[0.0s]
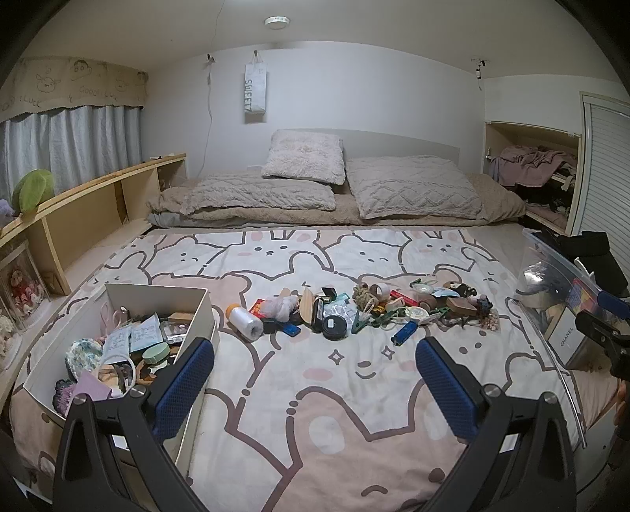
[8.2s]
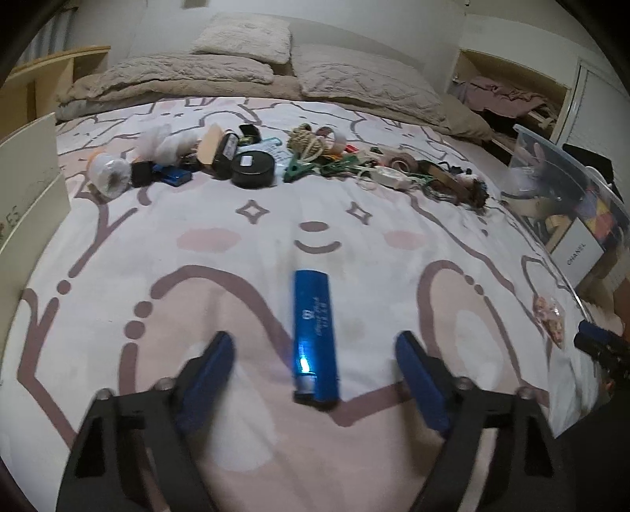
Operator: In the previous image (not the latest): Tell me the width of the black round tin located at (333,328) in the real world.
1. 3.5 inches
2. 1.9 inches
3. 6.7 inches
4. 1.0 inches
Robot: 2
